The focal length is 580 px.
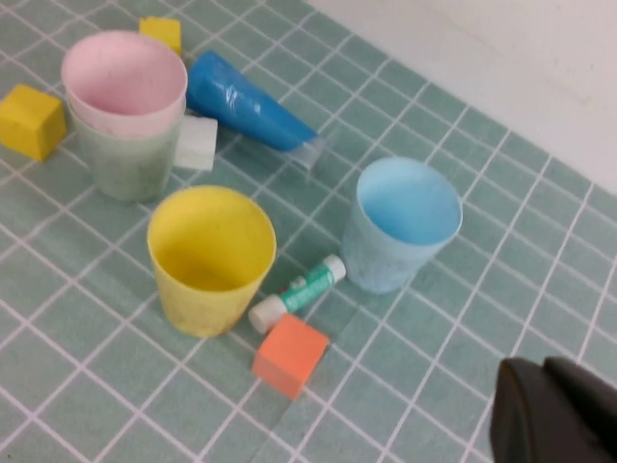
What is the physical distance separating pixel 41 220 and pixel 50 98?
0.097 m

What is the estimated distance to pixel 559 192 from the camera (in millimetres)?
588

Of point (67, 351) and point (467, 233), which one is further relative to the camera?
point (467, 233)

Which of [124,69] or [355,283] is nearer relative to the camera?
[124,69]

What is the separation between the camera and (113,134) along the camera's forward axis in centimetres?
38.4

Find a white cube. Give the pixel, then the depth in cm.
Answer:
(198, 143), 48.0 cm

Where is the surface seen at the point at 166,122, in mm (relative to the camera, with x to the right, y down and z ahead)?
(-91, -79, 395)

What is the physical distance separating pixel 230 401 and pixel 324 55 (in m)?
0.388

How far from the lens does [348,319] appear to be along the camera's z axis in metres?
0.451

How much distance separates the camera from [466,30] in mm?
584

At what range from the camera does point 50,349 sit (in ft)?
1.275

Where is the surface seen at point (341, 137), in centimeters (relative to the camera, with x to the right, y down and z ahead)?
(3.9, -9.8, 56.1)

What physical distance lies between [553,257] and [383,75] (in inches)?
10.04

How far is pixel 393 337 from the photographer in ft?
1.483

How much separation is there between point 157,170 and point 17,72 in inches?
7.18

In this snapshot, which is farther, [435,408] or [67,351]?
[435,408]

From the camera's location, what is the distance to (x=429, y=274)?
49.3 centimetres

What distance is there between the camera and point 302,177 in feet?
1.700
